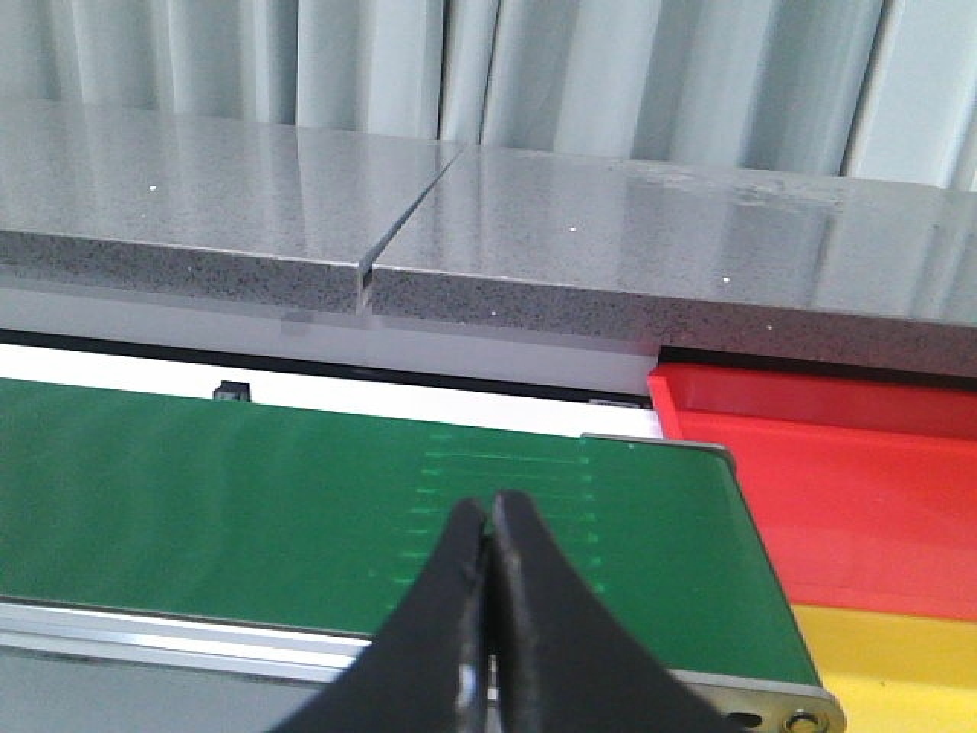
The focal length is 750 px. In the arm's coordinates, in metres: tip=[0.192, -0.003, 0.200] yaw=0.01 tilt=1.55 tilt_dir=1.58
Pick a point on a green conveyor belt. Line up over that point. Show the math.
Green conveyor belt: at (147, 503)
Going straight down, the gripper lands: below the picture
Offset right in the picture ≈ -0.138 m
Offset up in the picture ≈ 0.170 m
Picture right, in the arm's axes = (cos(yaw), sin(yaw)) = (cos(0.01), sin(0.01)) = (1.000, 0.010)
Picture up, in the arm's axes = (-sin(yaw), cos(yaw)) = (-0.010, 1.000)
Move = offset right * picture right + offset up * picture up = -0.138 * (1.000, 0.010) + 0.170 * (-0.010, 1.000) = (-0.140, 0.169) m
Target = tip + move = (0.192, -0.003) + (-0.140, 0.169) = (0.052, 0.166) m
Length of the move = sqrt((-0.140)^2 + 0.169^2) = 0.219 m
Lined up already (within 0.02 m)? 0.219 >= 0.02, so no
